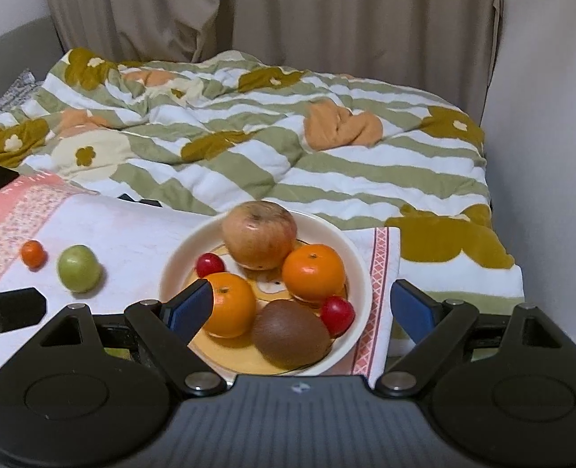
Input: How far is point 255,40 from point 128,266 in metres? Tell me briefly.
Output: About 1.27 m, straight-line.
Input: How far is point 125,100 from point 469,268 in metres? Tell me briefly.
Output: About 1.11 m, straight-line.
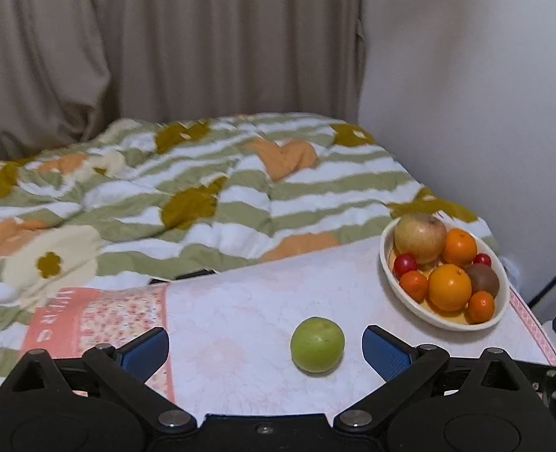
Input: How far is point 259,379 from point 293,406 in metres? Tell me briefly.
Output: About 0.04 m, straight-line.
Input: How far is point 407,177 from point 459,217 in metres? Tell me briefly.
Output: About 0.31 m, straight-line.
